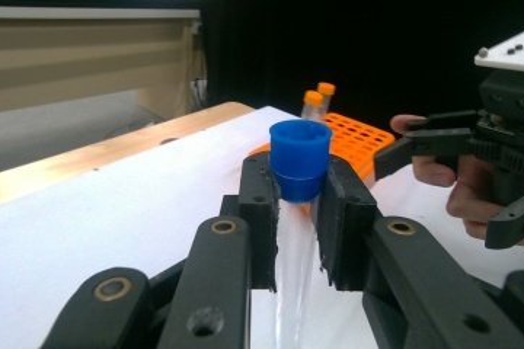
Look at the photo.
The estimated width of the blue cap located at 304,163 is 1.7 centimetres.
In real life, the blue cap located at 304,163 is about 2.7 centimetres long.
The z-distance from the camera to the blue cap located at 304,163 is 9.2 centimetres.
